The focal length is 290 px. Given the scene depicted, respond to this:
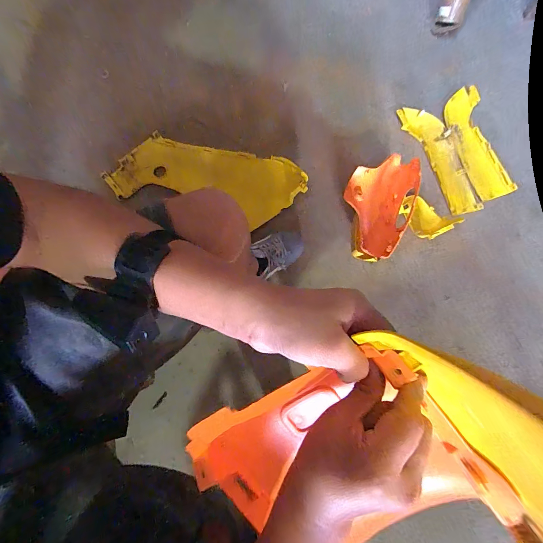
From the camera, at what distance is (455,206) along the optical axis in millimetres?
903

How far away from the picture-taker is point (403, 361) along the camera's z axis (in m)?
0.226

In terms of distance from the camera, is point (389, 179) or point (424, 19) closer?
point (389, 179)

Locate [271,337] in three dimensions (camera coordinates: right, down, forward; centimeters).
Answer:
(0.0, 5.0, 22.1)

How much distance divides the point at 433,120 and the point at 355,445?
1.096 meters

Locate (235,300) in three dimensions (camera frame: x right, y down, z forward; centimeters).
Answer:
(-2.8, 2.3, 22.5)

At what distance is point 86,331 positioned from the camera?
12.39 inches

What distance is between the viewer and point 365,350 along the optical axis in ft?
0.733

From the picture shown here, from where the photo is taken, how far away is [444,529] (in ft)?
2.345

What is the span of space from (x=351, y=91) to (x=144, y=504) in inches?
44.80

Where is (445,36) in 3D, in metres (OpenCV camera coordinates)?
(0.657, -0.885, 1.092)

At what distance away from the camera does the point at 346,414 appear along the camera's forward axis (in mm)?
225

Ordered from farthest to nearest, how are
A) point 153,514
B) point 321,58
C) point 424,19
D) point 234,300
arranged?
point 424,19 → point 321,58 → point 153,514 → point 234,300

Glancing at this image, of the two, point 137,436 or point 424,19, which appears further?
point 424,19

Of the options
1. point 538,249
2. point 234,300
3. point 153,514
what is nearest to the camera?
point 234,300

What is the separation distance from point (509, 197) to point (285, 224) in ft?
2.354

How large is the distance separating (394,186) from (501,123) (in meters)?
0.581

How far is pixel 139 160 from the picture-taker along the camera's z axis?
2.937ft

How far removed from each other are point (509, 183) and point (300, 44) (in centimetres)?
82.6

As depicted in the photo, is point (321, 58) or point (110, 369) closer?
point (110, 369)

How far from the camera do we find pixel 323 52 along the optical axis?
3.238 ft

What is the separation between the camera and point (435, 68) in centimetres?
106.8

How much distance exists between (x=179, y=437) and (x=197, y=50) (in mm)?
1332
